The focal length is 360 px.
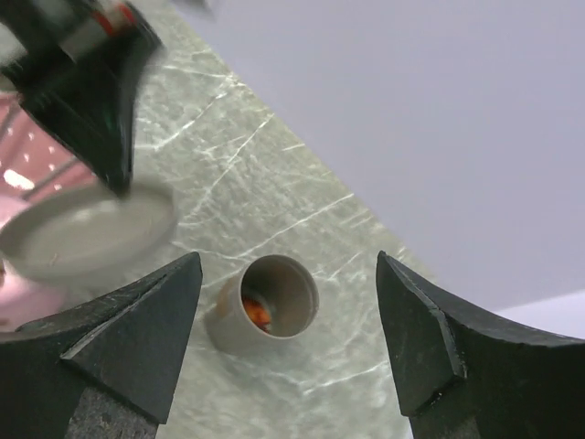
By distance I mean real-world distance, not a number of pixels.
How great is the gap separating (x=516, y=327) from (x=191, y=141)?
0.636 metres

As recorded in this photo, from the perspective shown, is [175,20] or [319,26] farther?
[175,20]

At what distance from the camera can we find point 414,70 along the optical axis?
1.872 ft

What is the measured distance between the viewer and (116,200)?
11.18 inches

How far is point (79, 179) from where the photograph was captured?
1.686 ft

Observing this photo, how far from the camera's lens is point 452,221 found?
0.688 metres

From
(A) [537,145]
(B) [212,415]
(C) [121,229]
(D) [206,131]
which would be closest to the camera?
(C) [121,229]

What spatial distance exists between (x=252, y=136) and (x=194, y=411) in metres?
0.483

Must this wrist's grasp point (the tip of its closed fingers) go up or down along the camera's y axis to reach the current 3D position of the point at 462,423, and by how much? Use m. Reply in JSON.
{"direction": "down", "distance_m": 0.024}

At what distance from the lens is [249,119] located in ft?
2.390

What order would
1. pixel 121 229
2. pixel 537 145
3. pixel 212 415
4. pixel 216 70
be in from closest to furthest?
pixel 121 229 < pixel 212 415 < pixel 537 145 < pixel 216 70

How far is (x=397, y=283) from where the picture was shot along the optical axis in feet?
0.380

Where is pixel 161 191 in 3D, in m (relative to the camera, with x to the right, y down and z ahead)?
(-0.107, -0.020, 0.279)

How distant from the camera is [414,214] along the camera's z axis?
2.389 feet

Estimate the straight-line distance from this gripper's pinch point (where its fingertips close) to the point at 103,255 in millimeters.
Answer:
153

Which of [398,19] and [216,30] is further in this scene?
[216,30]

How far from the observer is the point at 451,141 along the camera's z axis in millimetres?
602

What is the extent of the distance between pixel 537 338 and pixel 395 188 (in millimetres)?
677

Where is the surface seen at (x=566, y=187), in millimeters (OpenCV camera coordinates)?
(406, -47, 541)

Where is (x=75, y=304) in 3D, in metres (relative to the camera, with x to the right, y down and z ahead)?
(-0.288, 0.111, 0.457)

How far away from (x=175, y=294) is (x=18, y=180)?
0.495m

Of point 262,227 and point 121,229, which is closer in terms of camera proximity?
point 121,229

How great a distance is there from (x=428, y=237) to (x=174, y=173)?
1.668 ft

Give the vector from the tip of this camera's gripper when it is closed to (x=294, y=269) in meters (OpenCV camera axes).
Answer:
(-0.001, 0.048, 0.313)

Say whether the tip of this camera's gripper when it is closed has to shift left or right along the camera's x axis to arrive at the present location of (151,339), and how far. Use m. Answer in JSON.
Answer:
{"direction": "left", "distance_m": 0.037}

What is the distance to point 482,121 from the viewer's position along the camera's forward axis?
0.557m

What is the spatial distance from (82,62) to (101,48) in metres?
0.016
